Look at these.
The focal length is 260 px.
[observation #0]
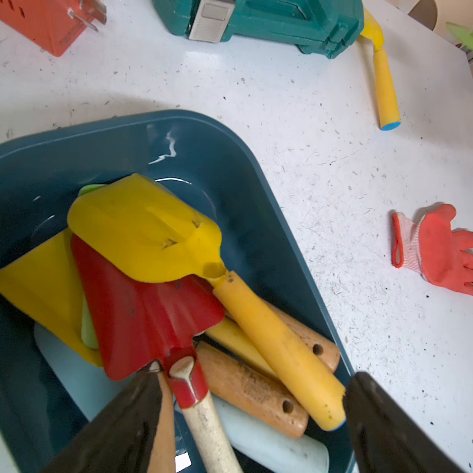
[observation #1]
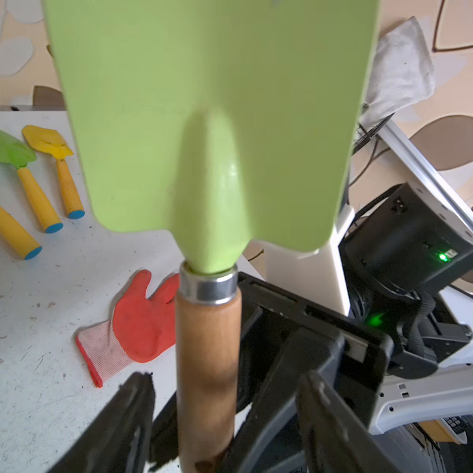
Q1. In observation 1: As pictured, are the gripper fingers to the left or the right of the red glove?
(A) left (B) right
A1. B

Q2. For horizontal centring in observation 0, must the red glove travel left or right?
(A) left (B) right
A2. A

